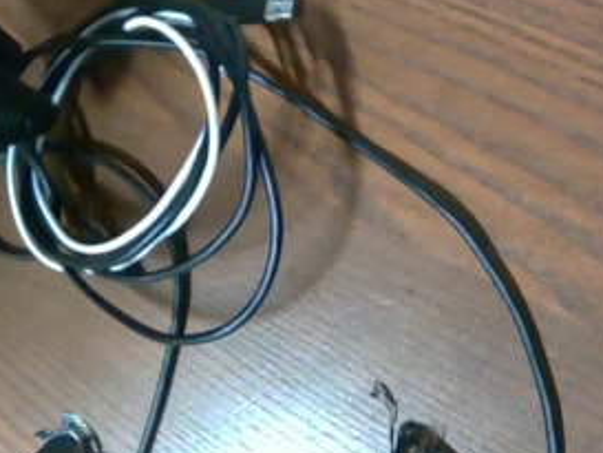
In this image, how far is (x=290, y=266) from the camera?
0.981 feet

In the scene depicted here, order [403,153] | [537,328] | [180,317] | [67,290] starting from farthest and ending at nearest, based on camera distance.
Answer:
[67,290]
[180,317]
[403,153]
[537,328]

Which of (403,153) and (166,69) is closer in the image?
(403,153)

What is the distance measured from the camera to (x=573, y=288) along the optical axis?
0.265 meters

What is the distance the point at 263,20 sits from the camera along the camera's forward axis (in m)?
0.309

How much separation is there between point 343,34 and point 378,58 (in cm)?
1.9

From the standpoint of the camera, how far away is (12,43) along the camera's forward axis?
12.03 inches

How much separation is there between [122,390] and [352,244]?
0.407ft

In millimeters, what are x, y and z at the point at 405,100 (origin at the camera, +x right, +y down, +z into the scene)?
(40, -50, 292)

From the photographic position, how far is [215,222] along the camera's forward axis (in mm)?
312

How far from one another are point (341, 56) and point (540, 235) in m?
0.106

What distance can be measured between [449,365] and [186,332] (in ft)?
0.366

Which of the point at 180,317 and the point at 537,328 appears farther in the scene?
the point at 180,317

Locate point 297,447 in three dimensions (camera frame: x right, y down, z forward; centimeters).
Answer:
(-0.2, 8.9, 29.0)

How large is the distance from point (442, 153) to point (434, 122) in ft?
0.042

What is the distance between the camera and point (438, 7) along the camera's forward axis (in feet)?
0.956

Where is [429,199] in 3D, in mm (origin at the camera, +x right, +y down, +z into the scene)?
(48, -10, 282)

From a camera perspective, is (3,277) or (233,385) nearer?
(233,385)

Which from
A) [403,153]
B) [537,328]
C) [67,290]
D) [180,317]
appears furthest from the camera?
[67,290]

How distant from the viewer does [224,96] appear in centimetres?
31.2

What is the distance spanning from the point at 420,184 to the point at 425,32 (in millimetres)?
61

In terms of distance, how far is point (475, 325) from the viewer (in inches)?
10.78

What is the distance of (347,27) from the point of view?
0.303 metres
